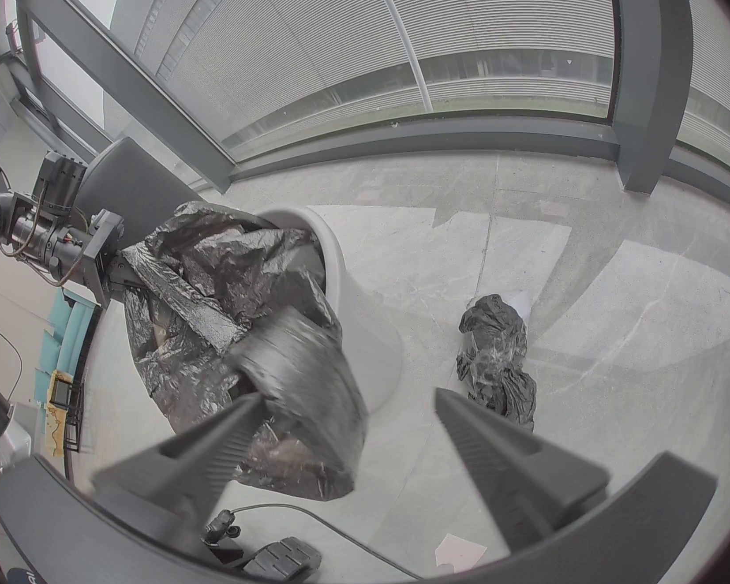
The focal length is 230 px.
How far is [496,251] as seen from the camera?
32.6cm

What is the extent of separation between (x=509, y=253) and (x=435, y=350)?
185 mm

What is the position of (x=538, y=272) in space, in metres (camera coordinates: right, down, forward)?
(0.256, -0.025, 0.291)

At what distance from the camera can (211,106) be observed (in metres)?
0.589

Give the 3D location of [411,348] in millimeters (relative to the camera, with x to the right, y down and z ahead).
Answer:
(70, 85, 337)

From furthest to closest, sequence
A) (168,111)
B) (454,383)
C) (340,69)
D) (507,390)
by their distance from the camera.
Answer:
(168,111) > (340,69) > (454,383) > (507,390)

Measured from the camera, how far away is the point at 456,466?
0.250m

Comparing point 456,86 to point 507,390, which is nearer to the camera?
point 507,390

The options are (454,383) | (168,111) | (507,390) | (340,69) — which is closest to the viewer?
(507,390)

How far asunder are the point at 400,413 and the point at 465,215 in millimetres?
332

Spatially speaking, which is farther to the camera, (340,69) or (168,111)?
(168,111)

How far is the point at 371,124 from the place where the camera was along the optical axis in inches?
21.15

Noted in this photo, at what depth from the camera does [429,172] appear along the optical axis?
43.5 centimetres

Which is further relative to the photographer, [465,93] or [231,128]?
[231,128]

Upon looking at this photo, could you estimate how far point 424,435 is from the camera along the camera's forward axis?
0.926ft

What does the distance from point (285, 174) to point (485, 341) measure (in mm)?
773

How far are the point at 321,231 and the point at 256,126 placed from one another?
84.2 centimetres

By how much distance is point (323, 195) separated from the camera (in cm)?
55.5

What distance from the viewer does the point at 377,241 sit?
1.397 ft

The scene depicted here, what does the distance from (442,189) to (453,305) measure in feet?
0.760

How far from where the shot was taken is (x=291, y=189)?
0.636 metres

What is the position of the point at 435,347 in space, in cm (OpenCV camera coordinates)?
(10.3, 8.0, 32.3)

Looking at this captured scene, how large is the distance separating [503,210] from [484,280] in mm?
134
